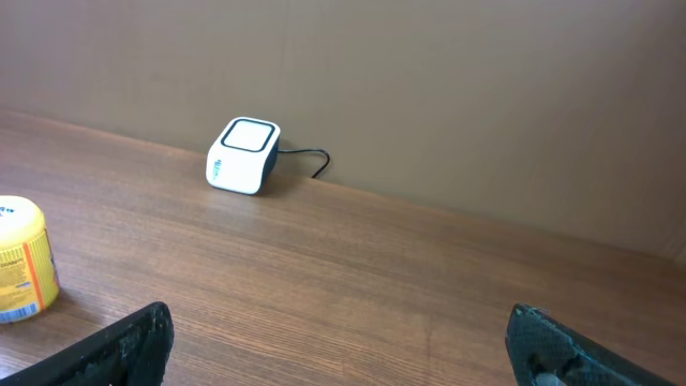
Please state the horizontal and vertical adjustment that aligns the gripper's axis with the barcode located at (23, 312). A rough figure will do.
26 cm to the left, then 13 cm down
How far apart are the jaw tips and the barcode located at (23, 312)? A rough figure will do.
~32 cm
